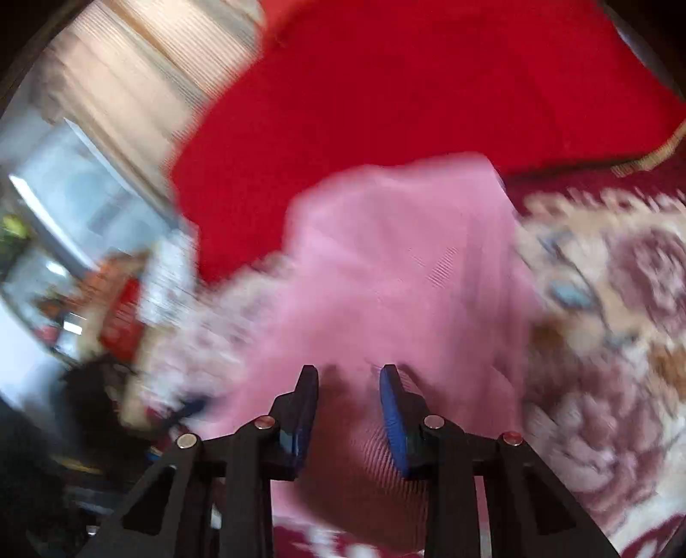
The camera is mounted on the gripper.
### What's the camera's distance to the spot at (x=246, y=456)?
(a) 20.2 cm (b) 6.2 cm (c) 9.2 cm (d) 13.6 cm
b

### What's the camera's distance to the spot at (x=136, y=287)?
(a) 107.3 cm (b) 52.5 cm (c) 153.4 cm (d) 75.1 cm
d

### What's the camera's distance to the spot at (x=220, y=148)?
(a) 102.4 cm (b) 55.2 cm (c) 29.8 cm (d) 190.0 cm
b

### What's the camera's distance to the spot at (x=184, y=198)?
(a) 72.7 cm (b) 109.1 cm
a

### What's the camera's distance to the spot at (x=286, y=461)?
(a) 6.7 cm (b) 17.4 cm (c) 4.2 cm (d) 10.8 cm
a

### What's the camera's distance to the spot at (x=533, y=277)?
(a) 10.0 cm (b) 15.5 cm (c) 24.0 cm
b

